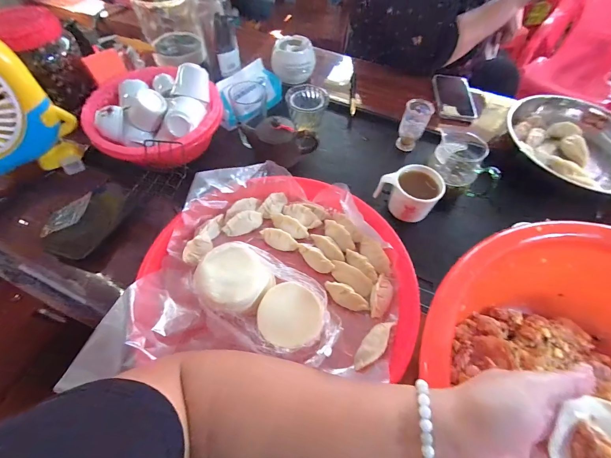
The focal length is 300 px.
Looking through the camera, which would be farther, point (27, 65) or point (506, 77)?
point (506, 77)

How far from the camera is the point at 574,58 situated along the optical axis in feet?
4.751

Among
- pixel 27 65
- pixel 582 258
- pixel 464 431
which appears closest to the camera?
pixel 464 431

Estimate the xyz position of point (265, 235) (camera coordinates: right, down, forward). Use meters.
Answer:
(-0.061, 0.009, 0.455)

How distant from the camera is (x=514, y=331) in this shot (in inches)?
14.64

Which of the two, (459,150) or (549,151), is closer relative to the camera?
(459,150)

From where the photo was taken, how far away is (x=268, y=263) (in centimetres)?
38.0

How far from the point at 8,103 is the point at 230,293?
0.456 meters

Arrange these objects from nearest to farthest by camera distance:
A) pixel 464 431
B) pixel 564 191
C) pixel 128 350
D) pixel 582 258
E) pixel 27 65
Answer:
pixel 464 431 < pixel 128 350 < pixel 582 258 < pixel 27 65 < pixel 564 191

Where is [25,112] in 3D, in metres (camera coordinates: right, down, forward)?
(-0.438, -0.183, 0.464)

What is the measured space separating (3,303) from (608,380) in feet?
3.447

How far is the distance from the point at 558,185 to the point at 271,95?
62.3 centimetres

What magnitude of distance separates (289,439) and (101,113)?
551 millimetres

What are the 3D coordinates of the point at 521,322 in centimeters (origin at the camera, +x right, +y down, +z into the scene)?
(27.6, 11.9, 37.9)

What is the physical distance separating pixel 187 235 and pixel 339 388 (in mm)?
324

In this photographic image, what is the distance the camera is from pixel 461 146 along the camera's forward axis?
1.680ft

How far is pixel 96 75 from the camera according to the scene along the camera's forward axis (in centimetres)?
53.9

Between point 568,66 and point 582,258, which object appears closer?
point 582,258

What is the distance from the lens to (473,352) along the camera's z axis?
349 mm

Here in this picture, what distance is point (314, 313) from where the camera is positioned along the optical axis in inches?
14.01

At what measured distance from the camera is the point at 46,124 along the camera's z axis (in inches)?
19.41

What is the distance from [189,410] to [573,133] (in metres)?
0.804

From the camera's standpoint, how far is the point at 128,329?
336mm
